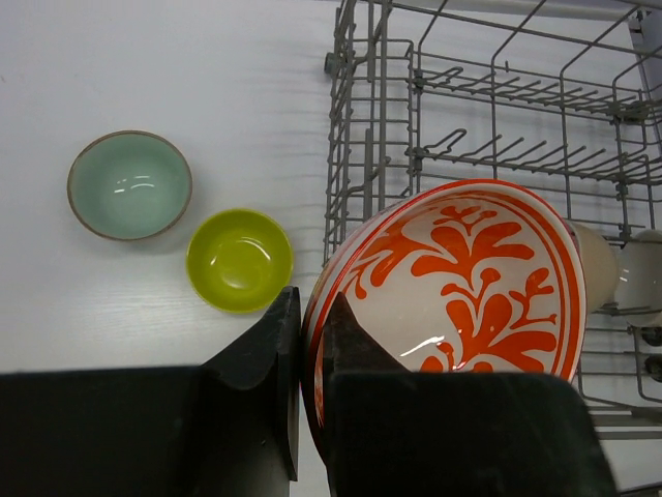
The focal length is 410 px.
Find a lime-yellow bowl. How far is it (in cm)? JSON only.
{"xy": [240, 258], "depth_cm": 47.5}
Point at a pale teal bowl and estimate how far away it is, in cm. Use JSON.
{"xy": [129, 185], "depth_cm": 45.1}
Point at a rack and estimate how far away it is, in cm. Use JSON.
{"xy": [447, 95], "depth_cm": 55.3}
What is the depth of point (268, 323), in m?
0.108
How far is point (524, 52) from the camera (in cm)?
60.7
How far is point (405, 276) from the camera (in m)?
0.170
